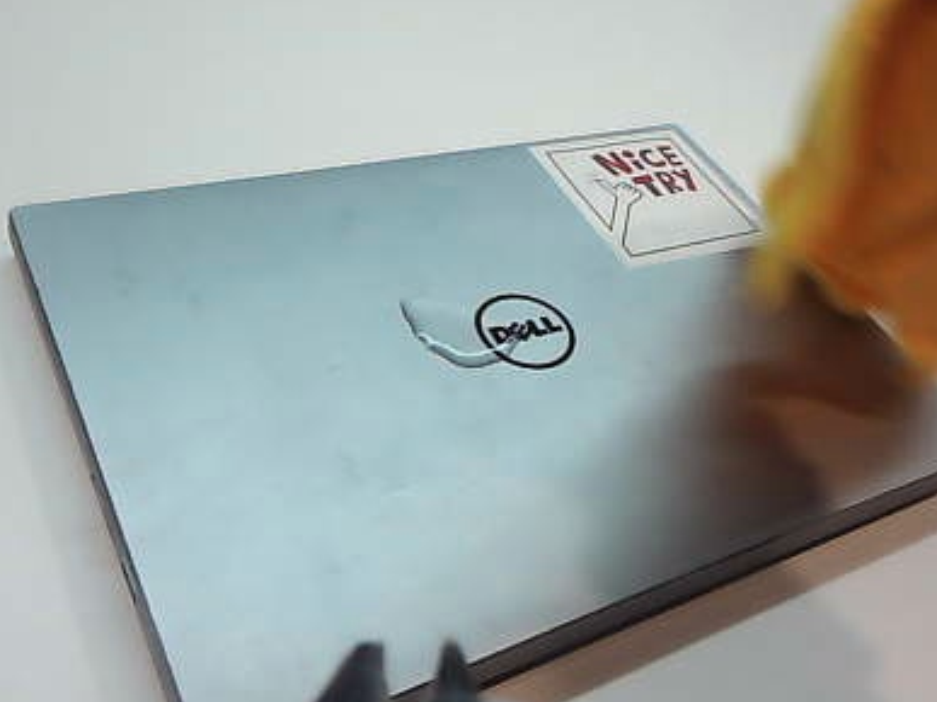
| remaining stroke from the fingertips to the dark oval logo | 29.3cm |
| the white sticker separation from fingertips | 43.6cm |
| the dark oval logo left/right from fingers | Right 1.0cm |
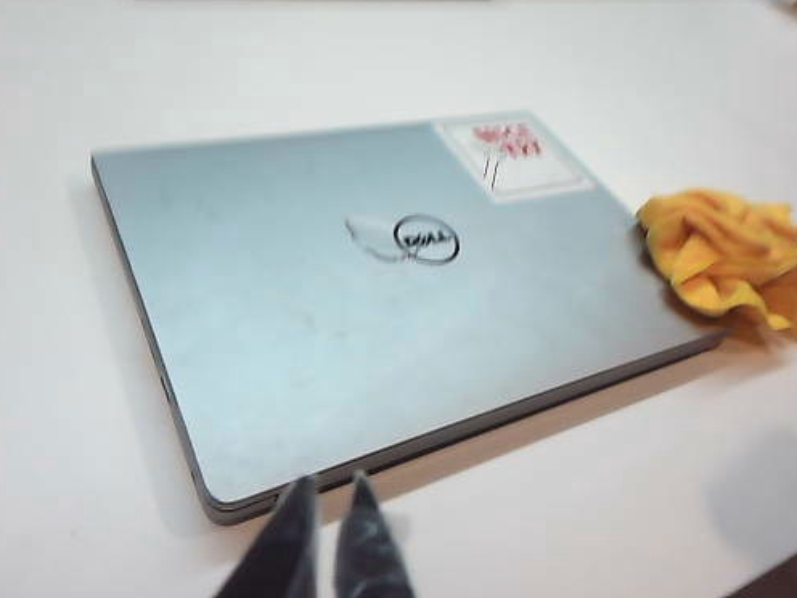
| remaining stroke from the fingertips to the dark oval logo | 30.1cm |
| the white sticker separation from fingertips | 43.5cm |
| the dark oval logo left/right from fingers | Right 1.8cm |
